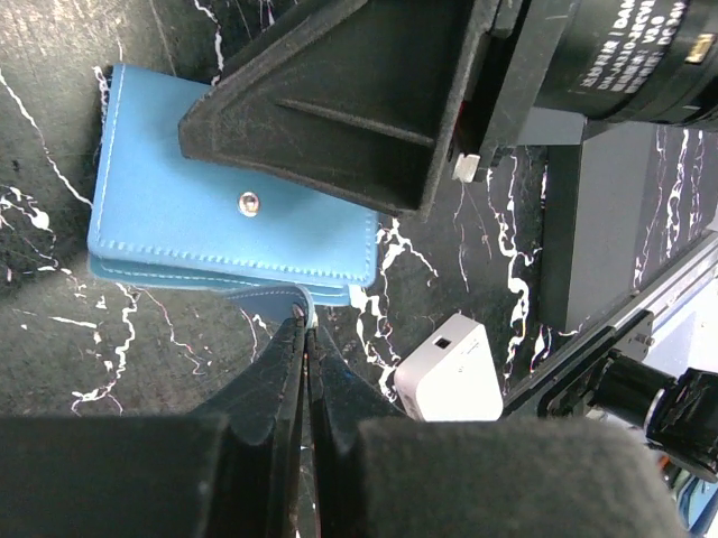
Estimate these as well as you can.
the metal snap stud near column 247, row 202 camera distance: 6.7 in
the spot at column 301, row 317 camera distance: 5.6 in
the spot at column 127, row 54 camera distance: 6.8 in
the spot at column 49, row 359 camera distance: 7.3 in
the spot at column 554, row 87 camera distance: 6.0 in
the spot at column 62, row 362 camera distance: 7.5 in
